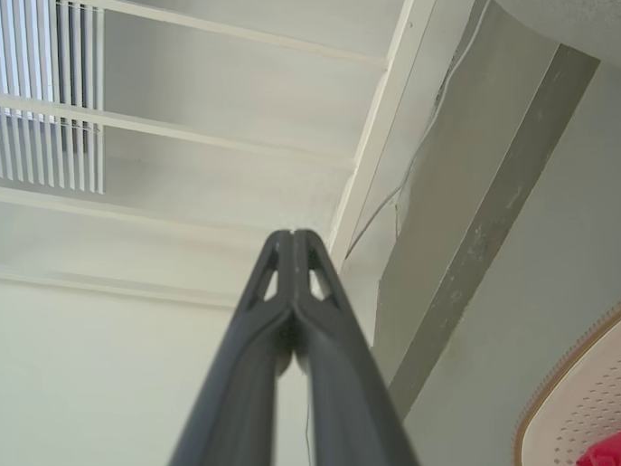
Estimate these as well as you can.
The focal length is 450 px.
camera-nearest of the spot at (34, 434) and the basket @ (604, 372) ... the basket @ (604, 372)
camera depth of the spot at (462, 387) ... 34.2 in
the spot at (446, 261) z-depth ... 32.9 in
